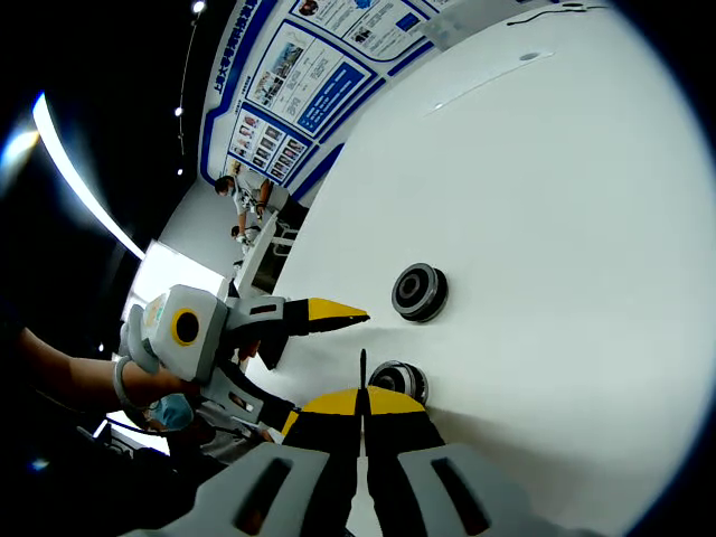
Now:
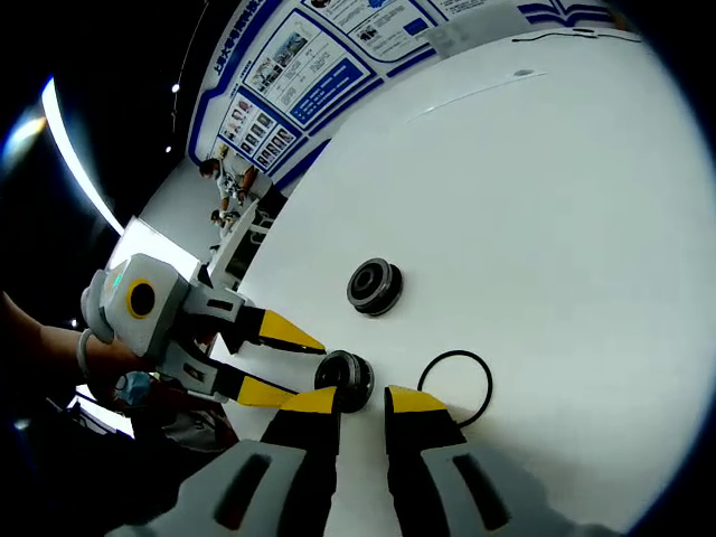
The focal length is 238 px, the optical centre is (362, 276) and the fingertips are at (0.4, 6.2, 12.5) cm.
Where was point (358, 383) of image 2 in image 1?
[414, 392]
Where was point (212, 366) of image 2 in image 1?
[258, 398]
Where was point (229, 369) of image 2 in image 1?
[276, 401]
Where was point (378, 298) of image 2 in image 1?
[426, 304]
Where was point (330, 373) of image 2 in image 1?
[384, 384]
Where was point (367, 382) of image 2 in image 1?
[422, 390]
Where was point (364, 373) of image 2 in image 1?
[418, 382]
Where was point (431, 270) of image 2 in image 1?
[472, 271]
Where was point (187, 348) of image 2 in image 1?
[231, 376]
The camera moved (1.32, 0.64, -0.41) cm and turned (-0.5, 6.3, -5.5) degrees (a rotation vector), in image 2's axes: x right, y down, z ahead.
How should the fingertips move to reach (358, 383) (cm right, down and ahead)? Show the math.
Same point in image 1: (414, 392)
Lens distortion: too large to triangulate
Depth ≈ 13.7 cm
Right of the camera ≈ -0.2 cm
Down from the camera ≈ 6.6 cm
From the fingertips = (right, down, depth) - fingertips = (-0.2, 6.6, 13.7) - (0.4, 6.2, 12.5) = (-0.6, 0.4, 1.2) cm
Would the fingertips close on that exact spot? maybe
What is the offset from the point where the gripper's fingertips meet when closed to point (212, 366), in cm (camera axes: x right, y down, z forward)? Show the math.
Same point in image 1: (258, 398)
Lens distortion: too large to triangulate
Depth ≈ 13.3 cm
Right of the camera ≈ -10.5 cm
Down from the camera ≈ 6.3 cm
From the fingertips = (right, down, depth) - fingertips = (-10.5, 6.3, 13.3) - (0.4, 6.2, 12.5) = (-10.9, 0.1, 0.8) cm
Would the fingertips close on that exact spot? no
